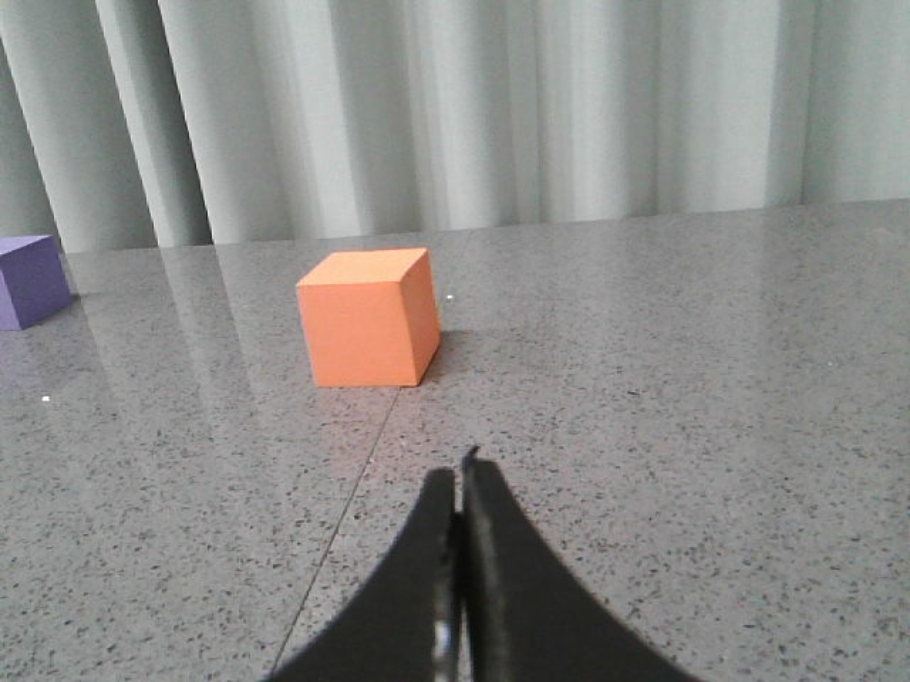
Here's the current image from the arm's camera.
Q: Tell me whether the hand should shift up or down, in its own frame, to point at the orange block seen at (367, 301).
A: down
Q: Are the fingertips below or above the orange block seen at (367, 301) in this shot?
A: below
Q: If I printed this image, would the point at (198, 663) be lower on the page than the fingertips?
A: yes
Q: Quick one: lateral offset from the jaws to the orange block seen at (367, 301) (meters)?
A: 0.049m left
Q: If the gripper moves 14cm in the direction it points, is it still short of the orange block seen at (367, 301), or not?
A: yes
